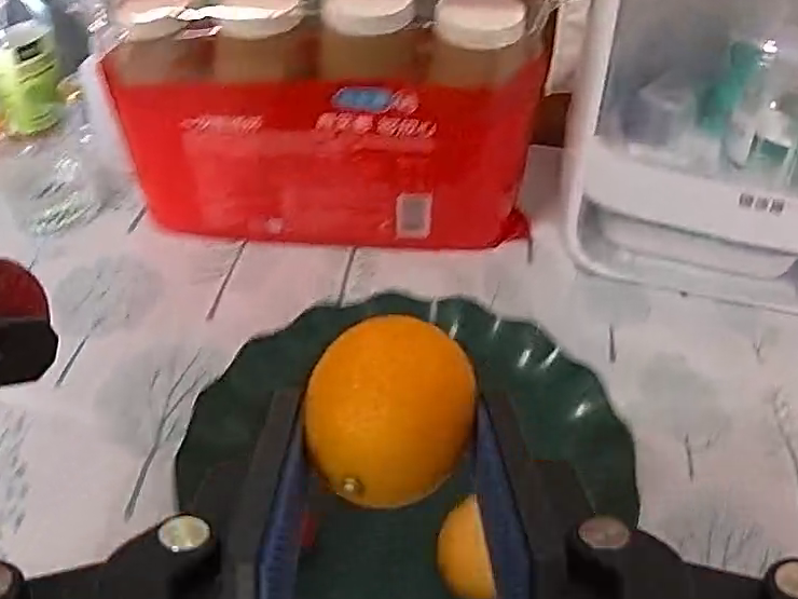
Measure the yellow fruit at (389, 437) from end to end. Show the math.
Physical size ≈ 3.4 cm
Endpoints: (389, 315), (389, 507)
Apparent size = 507 - 315 = 192 px
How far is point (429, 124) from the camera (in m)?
0.40
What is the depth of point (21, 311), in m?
0.16
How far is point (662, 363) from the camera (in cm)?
40.4
